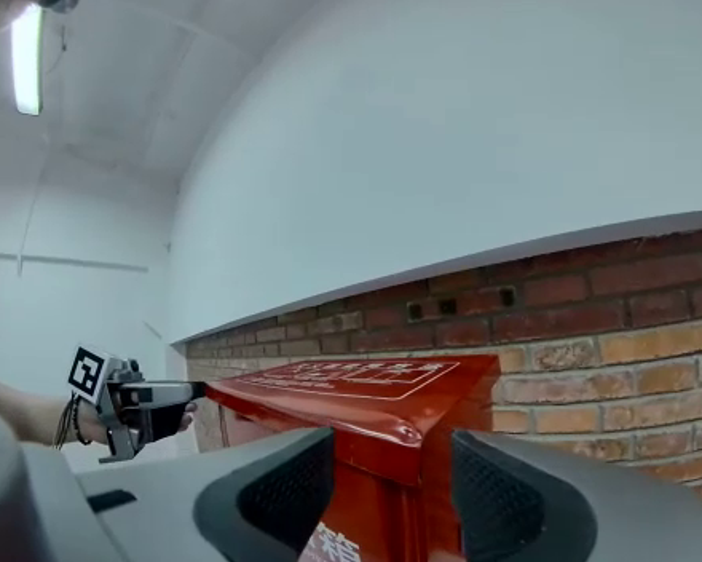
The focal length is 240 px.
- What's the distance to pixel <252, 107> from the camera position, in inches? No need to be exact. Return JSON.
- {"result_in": 44}
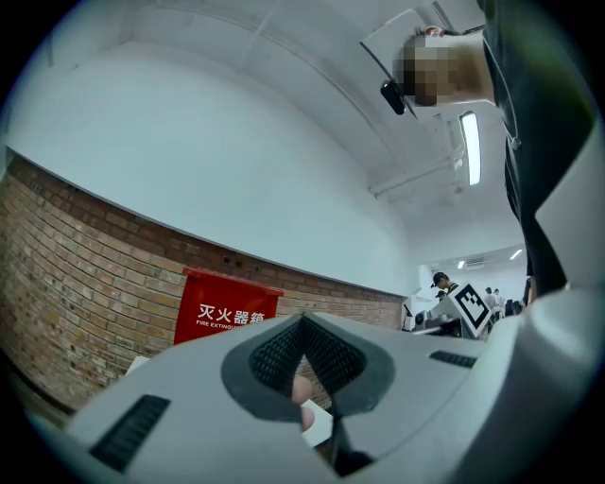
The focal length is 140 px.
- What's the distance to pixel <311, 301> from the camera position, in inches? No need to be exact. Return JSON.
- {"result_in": 43}
